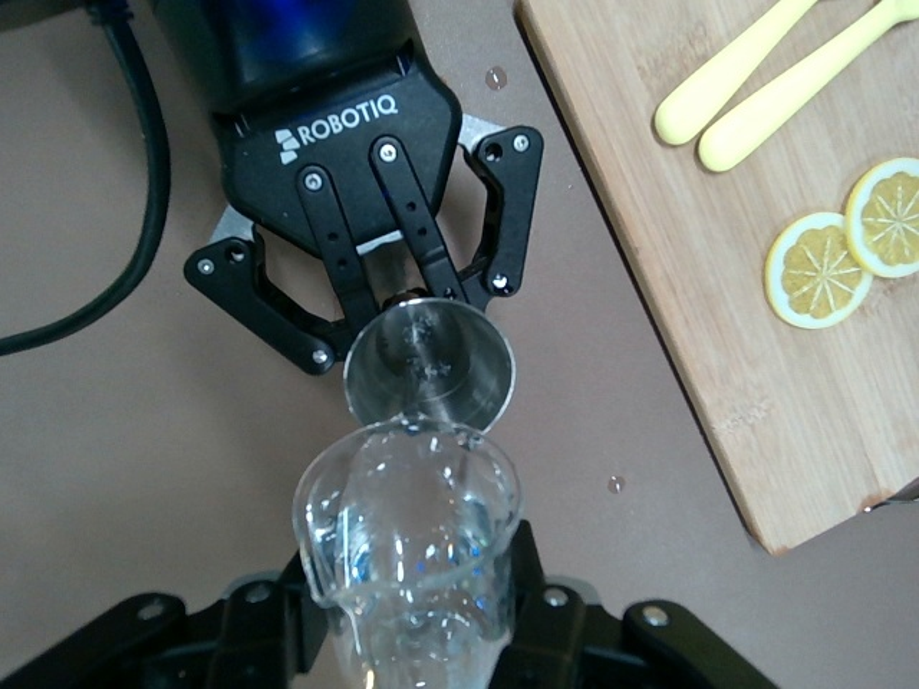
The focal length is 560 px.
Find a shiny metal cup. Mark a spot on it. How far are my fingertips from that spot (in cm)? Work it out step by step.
Where the fingertips would meet: pixel (426, 548), depth ≈ 16.4 cm
Shiny metal cup: pixel (432, 358), depth ≈ 15.6 cm
Forward = object depth − fingertip depth = 15.6 − 16.4 = -0.8 cm
Right of the fingertips ≈ 0.2 cm
Down from the fingertips ≈ -5.7 cm
Straight-line distance = √(forward² + right² + down²) = √((-0.8)² + 0.2² + (-5.7)²) = 5.8 cm
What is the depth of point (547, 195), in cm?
27.6
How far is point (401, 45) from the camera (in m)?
0.14
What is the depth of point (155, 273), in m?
0.27
